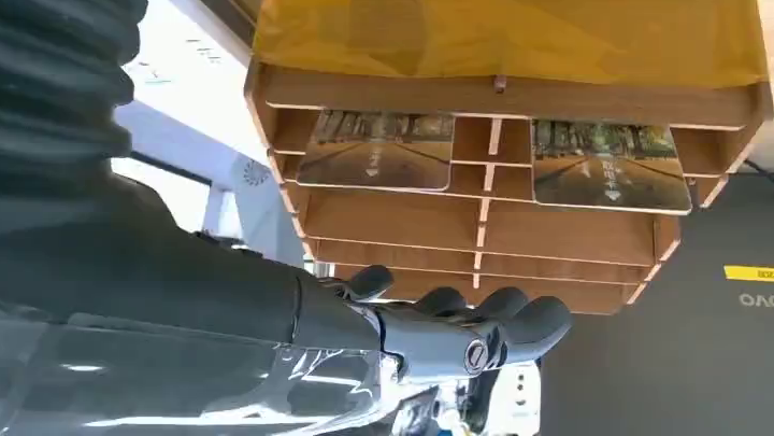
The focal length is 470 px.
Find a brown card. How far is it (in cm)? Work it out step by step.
Location: (374, 150)
Edges: (308, 147), (451, 153)
Size in pixels = √((451 - 308)² + (153 - 147)²) = 143 px
True size ≈ 5.3 cm
Distance from the camera = focal length · true size / size in pixels = 470 · 5.3 / 143 = 17.4 cm
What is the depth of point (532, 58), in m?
0.184
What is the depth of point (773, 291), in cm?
34.9
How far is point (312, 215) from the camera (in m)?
0.267
